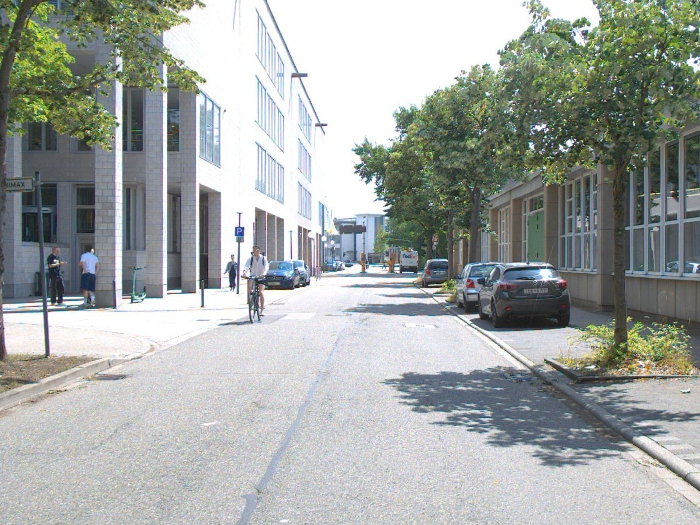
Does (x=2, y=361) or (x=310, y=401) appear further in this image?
(x=2, y=361)

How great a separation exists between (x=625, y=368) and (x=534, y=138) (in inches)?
128

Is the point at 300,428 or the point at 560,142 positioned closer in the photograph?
the point at 300,428

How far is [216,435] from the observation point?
7192 millimetres

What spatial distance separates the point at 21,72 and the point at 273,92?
49.4 metres

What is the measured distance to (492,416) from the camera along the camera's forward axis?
7.98 m

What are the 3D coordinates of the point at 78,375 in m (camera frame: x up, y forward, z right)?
(-1.46, 11.05, -3.68)

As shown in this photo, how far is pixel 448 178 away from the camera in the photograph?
28.6m

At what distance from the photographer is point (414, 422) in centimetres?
761

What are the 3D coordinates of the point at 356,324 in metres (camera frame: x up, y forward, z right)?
(-1.43, 19.34, 0.17)

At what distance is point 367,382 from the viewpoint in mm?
10156

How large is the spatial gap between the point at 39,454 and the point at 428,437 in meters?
3.23

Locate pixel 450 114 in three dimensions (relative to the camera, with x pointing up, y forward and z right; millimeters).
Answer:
(5064, 28364, 3578)

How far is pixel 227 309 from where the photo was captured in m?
25.9

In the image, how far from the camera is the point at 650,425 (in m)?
7.35

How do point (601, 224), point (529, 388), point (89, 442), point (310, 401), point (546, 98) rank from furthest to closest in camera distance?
point (601, 224), point (546, 98), point (529, 388), point (310, 401), point (89, 442)

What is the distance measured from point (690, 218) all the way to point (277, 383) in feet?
36.8

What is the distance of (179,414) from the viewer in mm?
8189

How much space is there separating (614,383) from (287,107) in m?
63.5

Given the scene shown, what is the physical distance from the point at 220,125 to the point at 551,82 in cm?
3259

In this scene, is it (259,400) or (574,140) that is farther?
(574,140)

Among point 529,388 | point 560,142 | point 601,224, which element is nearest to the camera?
point 529,388

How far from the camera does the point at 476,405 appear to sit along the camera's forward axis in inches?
338
